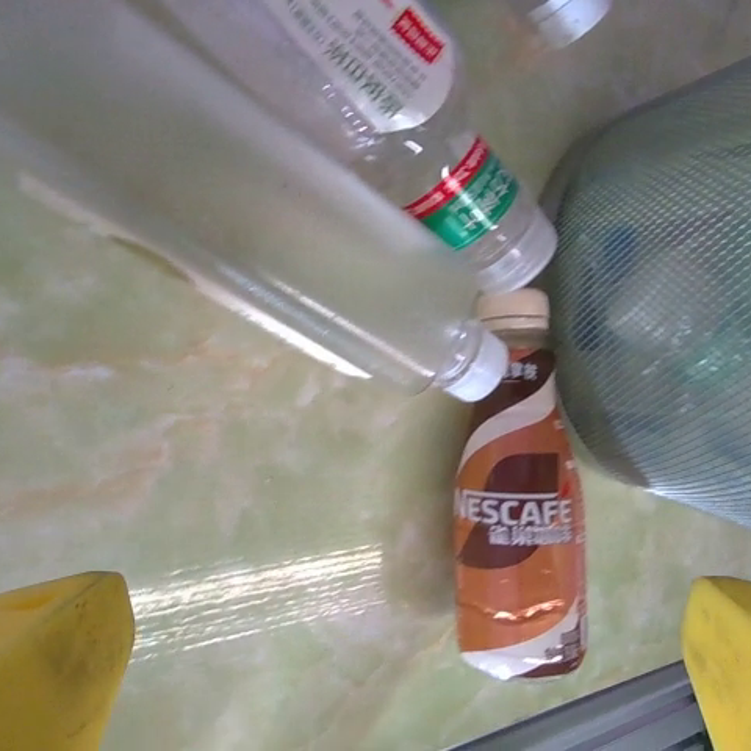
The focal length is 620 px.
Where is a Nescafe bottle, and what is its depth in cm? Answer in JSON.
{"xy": [521, 531], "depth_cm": 25.0}
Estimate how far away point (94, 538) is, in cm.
21.9
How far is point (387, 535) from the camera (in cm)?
27.7
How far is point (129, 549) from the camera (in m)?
0.225
